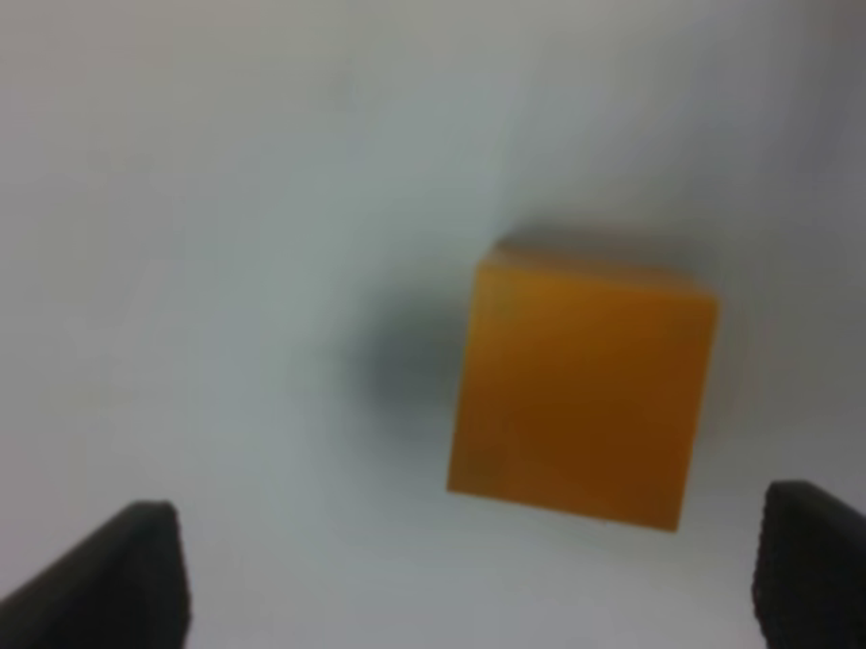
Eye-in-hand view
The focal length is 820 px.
Query: Follow the gripper's pointing line: does it get within 1.5cm of the orange block?
[1] No [2] Yes
Result: [1]
Query: Determine the axial distance between the fingertips and the orange block. Round it.
Result: 2cm
